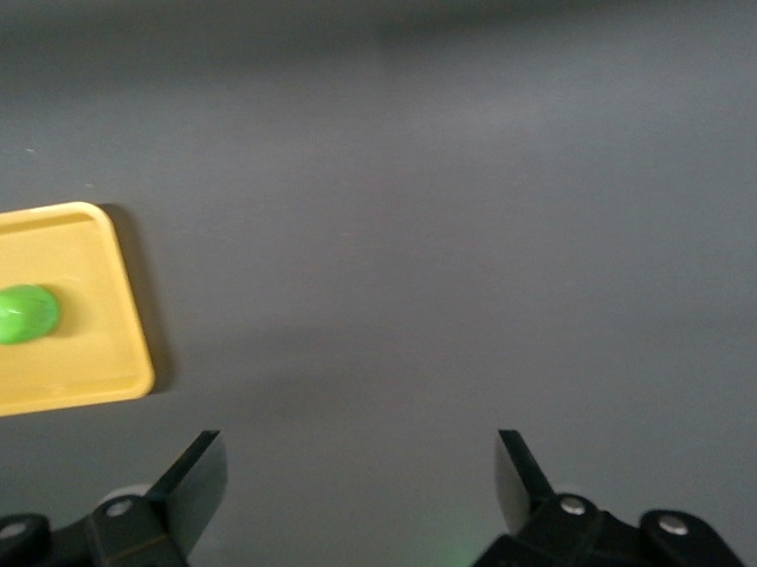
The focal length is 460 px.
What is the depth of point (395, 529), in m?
0.670
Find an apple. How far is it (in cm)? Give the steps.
Position in the image: (26, 312)
Endpoints: (30, 285), (30, 340)
Span in pixels = 340 - 285 = 55 px
True span: about 7.2 cm
Depth = focal length * true span / span in pixels = 460 * 7.2 / 55 = 60.2 cm
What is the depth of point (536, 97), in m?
0.535
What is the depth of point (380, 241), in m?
0.578
